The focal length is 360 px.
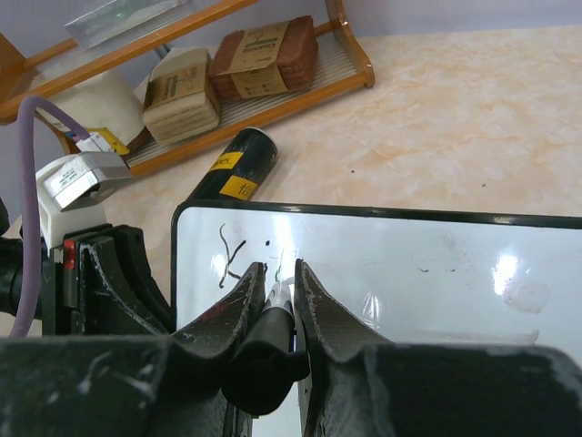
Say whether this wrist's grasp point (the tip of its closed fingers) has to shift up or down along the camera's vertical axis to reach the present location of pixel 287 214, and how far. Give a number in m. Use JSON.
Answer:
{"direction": "up", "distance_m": 0.025}

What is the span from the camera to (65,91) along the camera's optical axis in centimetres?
46.6

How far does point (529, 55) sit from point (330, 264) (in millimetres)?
427

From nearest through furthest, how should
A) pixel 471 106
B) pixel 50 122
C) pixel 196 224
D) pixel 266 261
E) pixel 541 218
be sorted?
pixel 541 218, pixel 266 261, pixel 196 224, pixel 471 106, pixel 50 122

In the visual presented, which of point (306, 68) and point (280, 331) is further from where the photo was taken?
point (306, 68)

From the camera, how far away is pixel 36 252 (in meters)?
0.174

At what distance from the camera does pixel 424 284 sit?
7.40 inches

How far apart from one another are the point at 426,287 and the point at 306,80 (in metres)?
0.393

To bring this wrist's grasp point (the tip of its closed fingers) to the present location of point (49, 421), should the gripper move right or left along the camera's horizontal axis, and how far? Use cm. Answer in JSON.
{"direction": "left", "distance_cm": 1.7}

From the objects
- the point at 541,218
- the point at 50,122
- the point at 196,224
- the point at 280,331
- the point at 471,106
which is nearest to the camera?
the point at 280,331

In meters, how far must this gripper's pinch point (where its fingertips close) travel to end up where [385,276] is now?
0.073

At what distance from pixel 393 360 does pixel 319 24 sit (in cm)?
66.1

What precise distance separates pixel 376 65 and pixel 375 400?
0.564 metres

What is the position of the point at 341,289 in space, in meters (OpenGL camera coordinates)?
(0.029, -0.039, -0.206)

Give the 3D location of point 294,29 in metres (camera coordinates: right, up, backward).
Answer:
(0.004, 0.272, -0.501)

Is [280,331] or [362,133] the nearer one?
[280,331]

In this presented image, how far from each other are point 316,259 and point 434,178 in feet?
0.746

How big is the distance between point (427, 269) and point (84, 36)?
54.5 cm

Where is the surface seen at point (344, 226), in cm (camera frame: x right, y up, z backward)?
(3.0, -0.3, -20.3)

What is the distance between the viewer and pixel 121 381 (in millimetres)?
31

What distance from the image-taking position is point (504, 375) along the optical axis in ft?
0.107

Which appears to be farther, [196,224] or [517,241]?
[196,224]

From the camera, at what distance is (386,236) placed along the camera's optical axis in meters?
0.194

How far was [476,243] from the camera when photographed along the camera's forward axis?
0.177 metres

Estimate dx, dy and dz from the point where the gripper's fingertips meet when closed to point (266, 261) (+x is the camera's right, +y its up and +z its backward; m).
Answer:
(-0.012, -0.005, -0.077)

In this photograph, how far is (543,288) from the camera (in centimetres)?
16.7

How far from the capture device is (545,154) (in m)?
0.354
